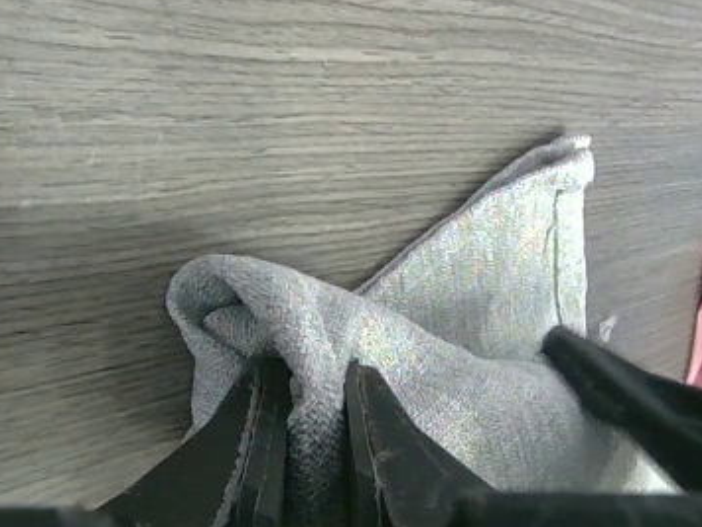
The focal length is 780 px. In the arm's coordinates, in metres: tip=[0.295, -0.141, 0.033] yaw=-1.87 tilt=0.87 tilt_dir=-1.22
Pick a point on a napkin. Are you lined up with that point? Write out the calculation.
Napkin: pixel (474, 320)
Spot straight below the gripper: (240, 337)
Gap right in the image ≈ 0.082 m
Gap up in the image ≈ -0.023 m (measured parallel to the ground, though from here the point appears above the landing spot)
Image right, in the arm's axes = (cos(yaw), sin(yaw)) = (cos(-1.87), sin(-1.87)) = (-0.295, -0.956)
Image up, in the arm's axes = (-sin(yaw), cos(yaw)) = (0.956, -0.295)
Move = gap right × image right + gap up × image up = 0.082 × (-0.295, -0.956) + (-0.023) × (0.956, -0.295) = (-0.046, -0.072) m
Target = tip + move = (0.295, -0.141) + (-0.046, -0.072) = (0.249, -0.213) m
Length of the move = √((-0.046)² + (-0.072)²) = 0.085 m
Lined up (within 0.02 m)? 0.085 ≥ 0.02, so no
